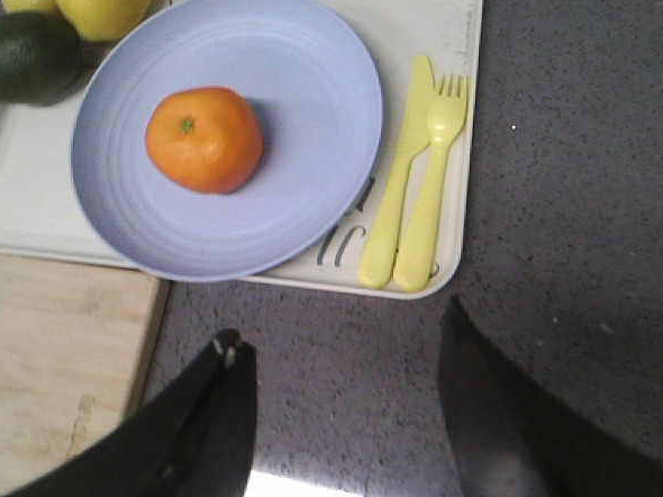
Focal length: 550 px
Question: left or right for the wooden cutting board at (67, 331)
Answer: left

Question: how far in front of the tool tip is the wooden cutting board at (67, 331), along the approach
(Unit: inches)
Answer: 8.7 in

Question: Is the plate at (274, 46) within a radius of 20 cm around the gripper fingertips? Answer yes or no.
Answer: no

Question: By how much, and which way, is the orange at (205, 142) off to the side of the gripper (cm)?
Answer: left 8.2 cm

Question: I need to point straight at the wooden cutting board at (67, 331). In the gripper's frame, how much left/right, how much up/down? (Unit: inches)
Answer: left 7.1 in; down 5.2 in

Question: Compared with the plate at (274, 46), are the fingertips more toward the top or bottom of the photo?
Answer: bottom

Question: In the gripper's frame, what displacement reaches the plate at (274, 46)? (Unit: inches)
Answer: left 1.9 in; up 1.7 in; forward 13.3 in

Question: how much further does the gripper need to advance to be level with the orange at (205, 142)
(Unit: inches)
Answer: 9.2 in

